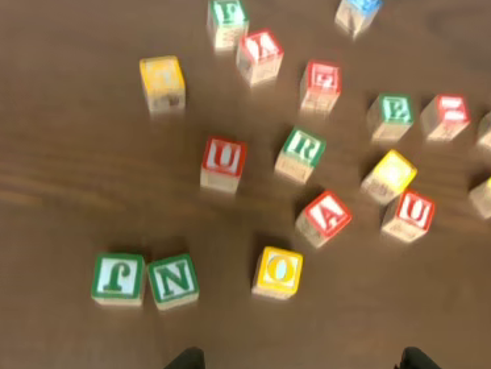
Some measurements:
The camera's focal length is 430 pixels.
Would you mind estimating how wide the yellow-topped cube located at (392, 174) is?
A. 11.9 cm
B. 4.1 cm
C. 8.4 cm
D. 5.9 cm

B

